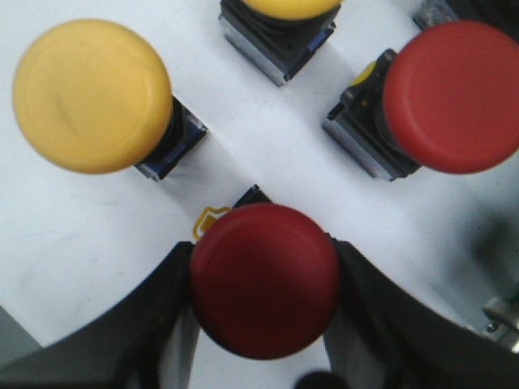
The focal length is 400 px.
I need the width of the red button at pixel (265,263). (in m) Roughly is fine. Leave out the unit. 0.04
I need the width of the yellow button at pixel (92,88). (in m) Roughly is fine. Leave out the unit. 0.04
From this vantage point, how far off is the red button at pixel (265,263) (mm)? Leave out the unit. 100
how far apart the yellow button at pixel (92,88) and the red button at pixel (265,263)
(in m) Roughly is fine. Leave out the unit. 0.06
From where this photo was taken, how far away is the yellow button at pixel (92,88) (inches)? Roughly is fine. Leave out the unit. 4
